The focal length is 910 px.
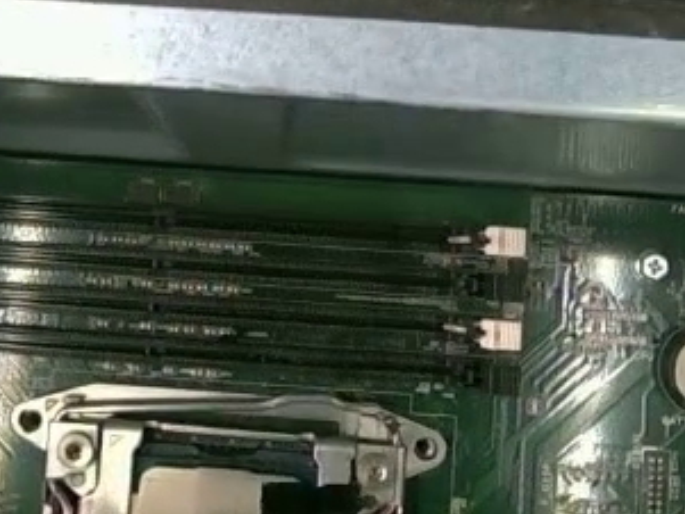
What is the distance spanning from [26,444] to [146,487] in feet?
0.10

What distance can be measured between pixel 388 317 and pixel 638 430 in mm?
66

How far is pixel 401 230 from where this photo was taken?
217 mm

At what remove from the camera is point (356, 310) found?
21.8 cm

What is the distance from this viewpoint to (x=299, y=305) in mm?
217

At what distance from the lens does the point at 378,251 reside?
0.22 metres

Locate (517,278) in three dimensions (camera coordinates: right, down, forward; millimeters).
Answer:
(39, 4, 209)

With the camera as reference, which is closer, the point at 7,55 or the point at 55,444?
the point at 7,55

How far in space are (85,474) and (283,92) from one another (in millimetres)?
165

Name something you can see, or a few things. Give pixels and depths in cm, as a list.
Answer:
- cover [89, 512]: 20.8 cm

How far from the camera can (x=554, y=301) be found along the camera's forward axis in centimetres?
22.4

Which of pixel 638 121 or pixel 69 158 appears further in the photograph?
pixel 69 158

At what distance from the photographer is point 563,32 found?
7.2 cm

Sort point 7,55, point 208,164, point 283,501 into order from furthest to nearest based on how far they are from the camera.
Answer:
point 208,164 → point 283,501 → point 7,55

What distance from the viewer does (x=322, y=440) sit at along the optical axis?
213mm

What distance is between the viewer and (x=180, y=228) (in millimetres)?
214

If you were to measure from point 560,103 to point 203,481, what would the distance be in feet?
0.52

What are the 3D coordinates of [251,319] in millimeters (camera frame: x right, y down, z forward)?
(-22, 15, 215)
